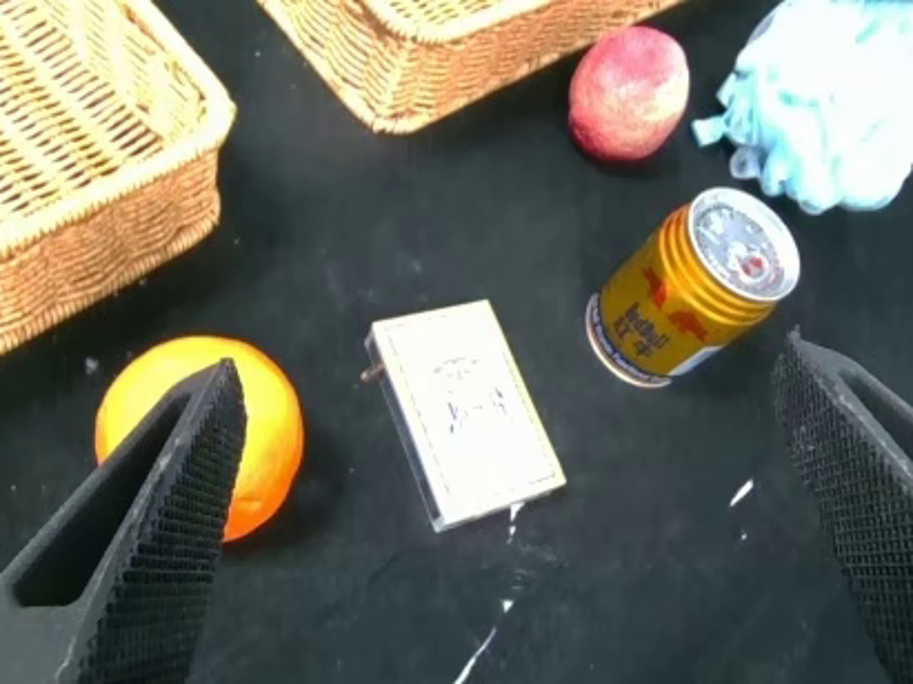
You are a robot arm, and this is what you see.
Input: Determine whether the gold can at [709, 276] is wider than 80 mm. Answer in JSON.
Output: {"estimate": false}
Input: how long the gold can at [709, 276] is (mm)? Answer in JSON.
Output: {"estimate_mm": 107}
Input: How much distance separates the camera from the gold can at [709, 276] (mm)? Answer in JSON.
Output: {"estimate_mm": 315}
